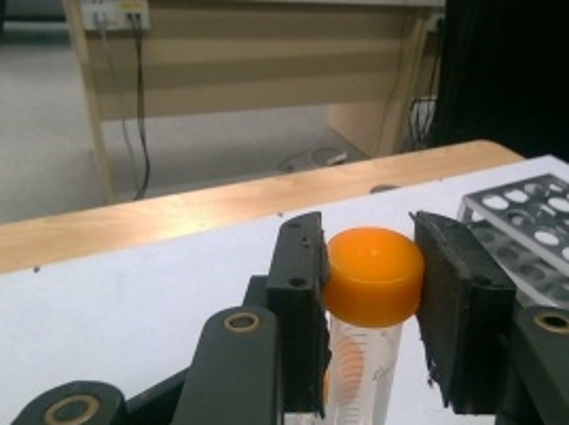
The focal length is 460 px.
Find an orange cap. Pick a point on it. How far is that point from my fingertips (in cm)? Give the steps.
Where the fingertips would meet: pixel (362, 253), depth ≈ 11.2 cm
Orange cap: pixel (373, 290), depth ≈ 9.7 cm
Forward = object depth - fingertip depth = 9.7 - 11.2 = -1.5 cm
Right of the fingertips ≈ 0.1 cm
Down from the fingertips ≈ 0.8 cm
Total distance = √(forward² + right² + down²) = √((-1.5)² + 0.1² + 0.8²) = 1.7 cm
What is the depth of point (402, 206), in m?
0.458
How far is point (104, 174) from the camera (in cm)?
151.5
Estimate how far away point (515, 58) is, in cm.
127.4
